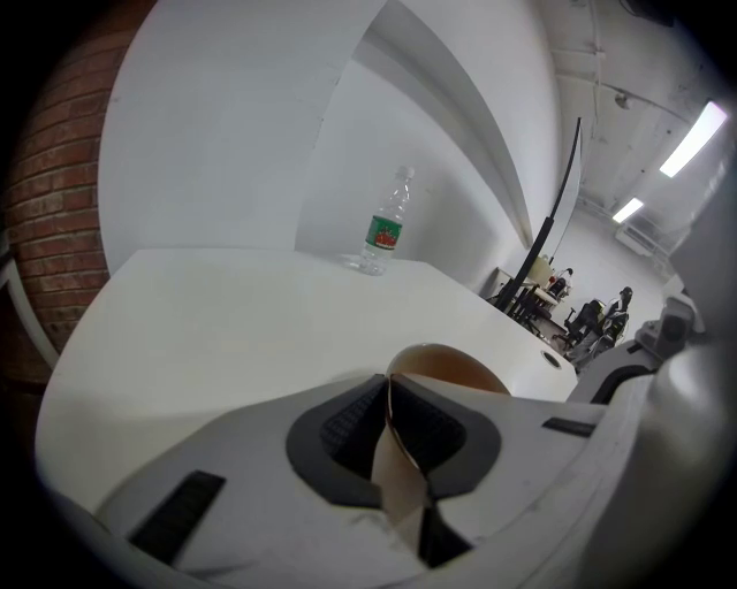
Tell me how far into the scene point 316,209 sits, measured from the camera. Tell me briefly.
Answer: In this image, the depth of point 316,209 is roughly 48.2 centimeters.
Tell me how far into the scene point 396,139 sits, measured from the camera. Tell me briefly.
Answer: In this image, the depth of point 396,139 is roughly 48.1 centimeters.
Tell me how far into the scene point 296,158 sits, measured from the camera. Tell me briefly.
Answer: In this image, the depth of point 296,158 is roughly 24.7 centimeters.
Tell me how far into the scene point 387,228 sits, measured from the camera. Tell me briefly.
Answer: In this image, the depth of point 387,228 is roughly 31.0 centimeters.
